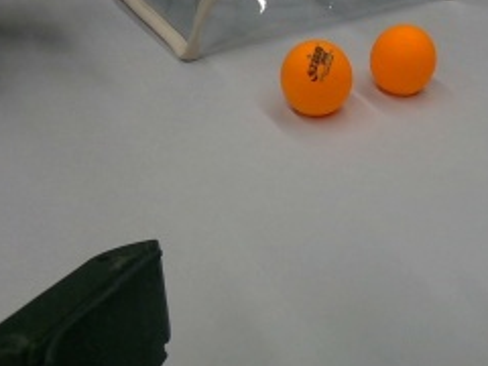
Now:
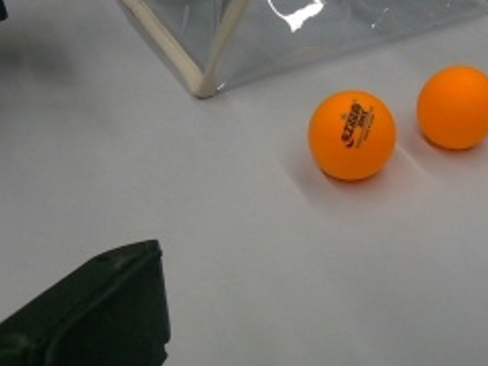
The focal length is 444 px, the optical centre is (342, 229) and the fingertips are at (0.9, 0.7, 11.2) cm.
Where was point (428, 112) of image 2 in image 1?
[378, 63]
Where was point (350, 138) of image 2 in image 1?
[315, 73]
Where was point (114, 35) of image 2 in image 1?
[105, 16]
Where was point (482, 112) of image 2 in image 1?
[423, 60]
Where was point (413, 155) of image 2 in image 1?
[367, 99]
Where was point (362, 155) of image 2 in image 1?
[325, 89]
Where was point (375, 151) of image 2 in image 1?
[335, 87]
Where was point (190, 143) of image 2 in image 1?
[179, 93]
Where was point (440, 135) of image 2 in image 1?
[389, 81]
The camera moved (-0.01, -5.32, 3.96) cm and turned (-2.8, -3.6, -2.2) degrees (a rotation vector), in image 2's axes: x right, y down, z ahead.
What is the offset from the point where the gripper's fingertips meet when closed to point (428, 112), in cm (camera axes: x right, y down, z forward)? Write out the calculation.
In image 1: (378, 63)
Lens distortion: small
With the camera's turn undone = (378, 63) rotated by (2.8, 3.6, 2.2) degrees = (414, 39)
Disparity in y = 39 - 112 = -73 px
Pixels from centre = 39 - 229 = -190 px
Depth = (focal length * move down - pixels from centre * move ahead) / disparity = (444 * (-5.32) - (-190) * 3.96) / (-73) = (-2362.08 - (-752.4)) / (-73) = -1609.68 / (-73) = 22.1 cm
Right of the camera = (x - centre x) * depth / focal length = (428 - 342) * 22.1 / 444 = 4.3 cm
Down from the camera = (y - centre y) * depth / focal length = (112 - 229) * 22.1 / 444 = -5.8 cm
From the fingertips = (right, down, depth) - fingertips = (4.3, -5.8, 22.1) - (0.9, 0.7, 11.2) = (3.4, -6.5, 10.9) cm
Between the fingers? no
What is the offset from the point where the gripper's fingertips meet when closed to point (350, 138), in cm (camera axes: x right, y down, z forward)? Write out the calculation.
In image 1: (315, 73)
Lens distortion: small
With the camera's turn undone = (315, 73) rotated by (2.8, 3.6, 2.2) degrees = (349, 48)
Disparity in y = 48 - 138 = -90 px
Pixels from centre = 48 - 229 = -181 px
Depth = (focal length * move down - pixels from centre * move ahead) / disparity = (444 * (-5.32) - (-181) * 3.96) / (-90) = (-2362.08 - (-716.76)) / (-90) = -1645.32 / (-90) = 18.3 cm
Right of the camera = (x - centre x) * depth / focal length = (350 - 342) * 18.3 / 444 = 0.3 cm
Down from the camera = (y - centre y) * depth / focal length = (138 - 229) * 18.3 / 444 = -3.8 cm
From the fingertips = (right, down, depth) - fingertips = (0.3, -3.8, 18.3) - (0.9, 0.7, 11.2) = (-0.6, -4.5, 7.1) cm
Between the fingers? no
